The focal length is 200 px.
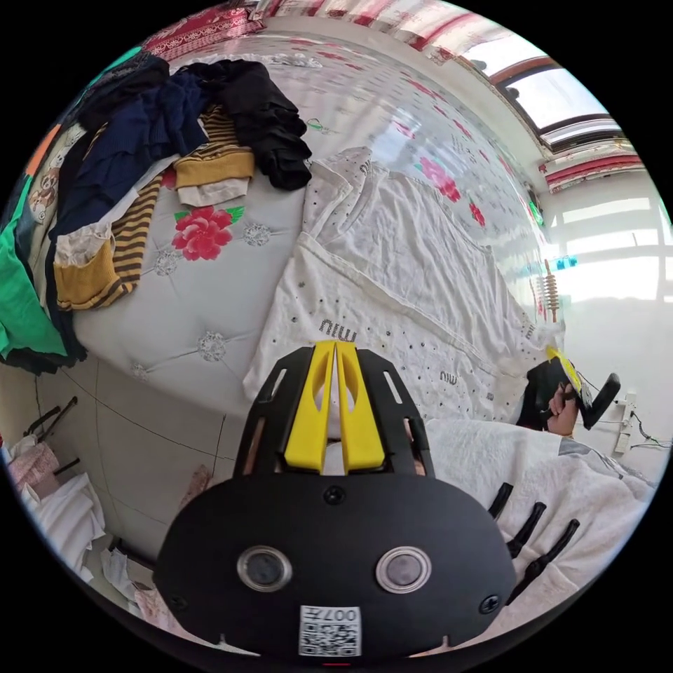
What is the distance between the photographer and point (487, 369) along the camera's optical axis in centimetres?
42.2

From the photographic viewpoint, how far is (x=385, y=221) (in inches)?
11.79

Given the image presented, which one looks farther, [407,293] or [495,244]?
[495,244]

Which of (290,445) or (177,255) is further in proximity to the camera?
(177,255)

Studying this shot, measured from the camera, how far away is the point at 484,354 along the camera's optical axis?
0.408 m

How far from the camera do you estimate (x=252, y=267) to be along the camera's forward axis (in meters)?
0.233

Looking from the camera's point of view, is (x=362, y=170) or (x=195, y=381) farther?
(x=362, y=170)

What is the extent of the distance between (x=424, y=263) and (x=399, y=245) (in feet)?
0.208

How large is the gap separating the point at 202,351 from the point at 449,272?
1.514 ft

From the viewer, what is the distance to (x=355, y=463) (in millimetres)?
60

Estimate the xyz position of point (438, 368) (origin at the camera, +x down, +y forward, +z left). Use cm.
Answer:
(4.9, 34.4, -19.0)

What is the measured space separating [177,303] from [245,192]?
7.17 inches

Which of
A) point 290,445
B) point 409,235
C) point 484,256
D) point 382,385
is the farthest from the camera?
point 484,256

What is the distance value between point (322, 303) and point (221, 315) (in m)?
0.132

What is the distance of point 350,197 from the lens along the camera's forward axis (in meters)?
0.261

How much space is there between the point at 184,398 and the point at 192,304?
0.418 ft

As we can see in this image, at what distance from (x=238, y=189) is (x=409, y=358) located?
37.5 cm

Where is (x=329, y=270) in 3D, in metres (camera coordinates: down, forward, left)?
(-0.099, 0.260, 0.011)

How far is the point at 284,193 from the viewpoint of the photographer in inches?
9.67

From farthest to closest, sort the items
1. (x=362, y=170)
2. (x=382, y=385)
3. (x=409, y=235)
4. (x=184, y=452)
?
(x=184, y=452) > (x=409, y=235) > (x=362, y=170) > (x=382, y=385)

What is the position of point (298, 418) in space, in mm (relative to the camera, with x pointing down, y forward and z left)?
(30, 74, 16)

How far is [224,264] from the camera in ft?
0.721

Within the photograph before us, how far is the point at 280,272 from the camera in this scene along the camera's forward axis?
9.71 inches
